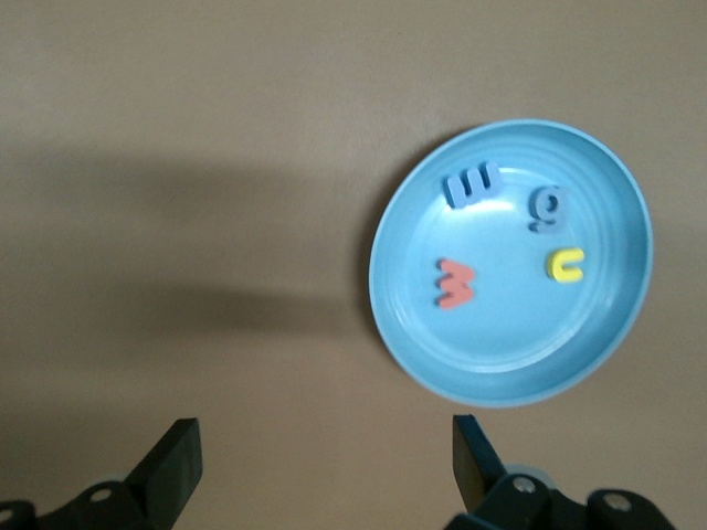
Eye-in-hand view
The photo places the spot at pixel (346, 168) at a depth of 0.282 metres.
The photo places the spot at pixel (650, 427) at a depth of 0.353 metres.
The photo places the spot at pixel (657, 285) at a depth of 0.326 metres.
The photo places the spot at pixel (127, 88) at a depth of 0.258 metres.
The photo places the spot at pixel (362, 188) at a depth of 0.286 metres.
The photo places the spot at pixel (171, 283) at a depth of 0.286 metres.
